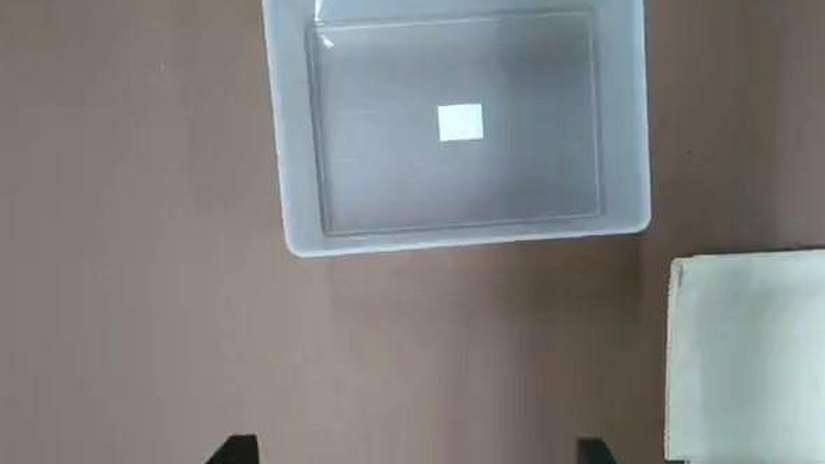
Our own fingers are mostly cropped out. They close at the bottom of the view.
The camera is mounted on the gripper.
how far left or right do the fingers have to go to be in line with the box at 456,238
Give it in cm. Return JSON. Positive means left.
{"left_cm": -0.8}
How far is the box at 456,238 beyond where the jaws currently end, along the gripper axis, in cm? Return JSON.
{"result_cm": 34.2}
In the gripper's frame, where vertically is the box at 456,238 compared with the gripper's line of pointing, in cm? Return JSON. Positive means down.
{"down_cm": -3.7}
